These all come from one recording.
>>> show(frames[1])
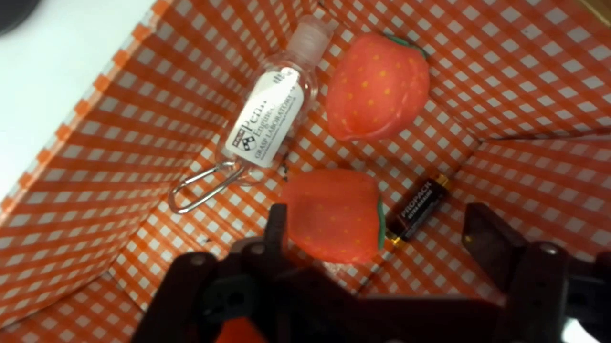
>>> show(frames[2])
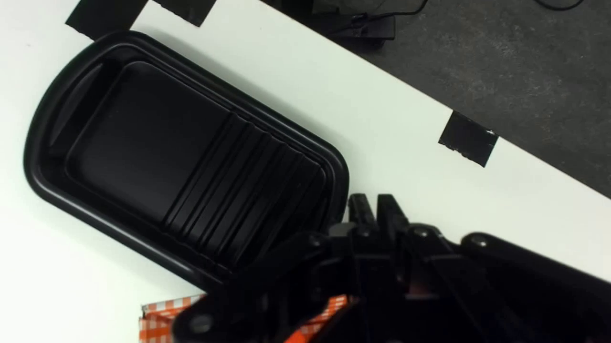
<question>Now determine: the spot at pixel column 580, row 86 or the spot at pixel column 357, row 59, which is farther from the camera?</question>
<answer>spot at pixel column 580, row 86</answer>
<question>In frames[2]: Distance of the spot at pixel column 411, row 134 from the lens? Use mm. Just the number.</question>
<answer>324</answer>
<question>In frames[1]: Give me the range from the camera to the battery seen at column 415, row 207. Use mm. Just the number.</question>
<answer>199</answer>
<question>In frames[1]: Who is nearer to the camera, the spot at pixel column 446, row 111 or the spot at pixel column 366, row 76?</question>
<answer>spot at pixel column 366, row 76</answer>
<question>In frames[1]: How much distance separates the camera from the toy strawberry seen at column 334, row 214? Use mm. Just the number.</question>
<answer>167</answer>
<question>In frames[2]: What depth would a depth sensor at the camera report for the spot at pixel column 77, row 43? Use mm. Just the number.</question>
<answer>309</answer>
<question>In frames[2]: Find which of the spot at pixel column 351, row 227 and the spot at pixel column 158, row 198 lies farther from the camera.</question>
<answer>spot at pixel column 158, row 198</answer>
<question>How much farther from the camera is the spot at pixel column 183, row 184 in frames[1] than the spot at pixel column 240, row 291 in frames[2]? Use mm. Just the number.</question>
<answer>111</answer>
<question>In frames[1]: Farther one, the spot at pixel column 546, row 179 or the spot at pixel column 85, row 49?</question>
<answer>spot at pixel column 85, row 49</answer>
